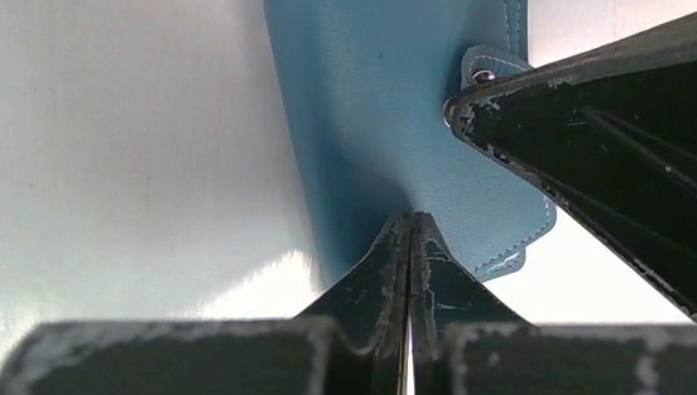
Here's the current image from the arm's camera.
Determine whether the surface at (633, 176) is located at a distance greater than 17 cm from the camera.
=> nope
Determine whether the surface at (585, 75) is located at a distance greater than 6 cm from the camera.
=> yep
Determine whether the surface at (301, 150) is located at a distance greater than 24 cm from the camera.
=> nope
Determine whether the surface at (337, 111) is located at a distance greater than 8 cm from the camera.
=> yep
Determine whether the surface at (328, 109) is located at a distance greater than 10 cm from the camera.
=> yep
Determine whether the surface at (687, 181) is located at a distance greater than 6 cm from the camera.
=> yep
